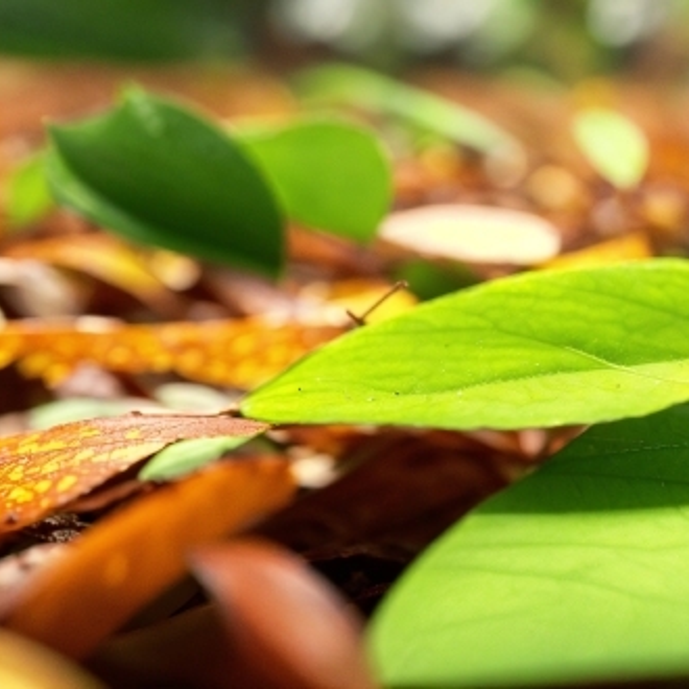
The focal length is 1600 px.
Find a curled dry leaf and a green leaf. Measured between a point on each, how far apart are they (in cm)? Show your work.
Curled dry leaf: at (145, 552), depth ≈ 14.6 cm
Green leaf: at (568, 347), depth ≈ 17.7 cm
Gap across the image ≈ 4.4 cm
Depth gap = 17.7 − 14.6 = 3.1 cm
Total distance = √(gap across the image² + depth gap²) = √(4.4² + 3.1²) = 5.4 cm
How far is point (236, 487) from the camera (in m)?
0.149
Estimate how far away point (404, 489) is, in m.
0.206
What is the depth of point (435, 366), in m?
0.172
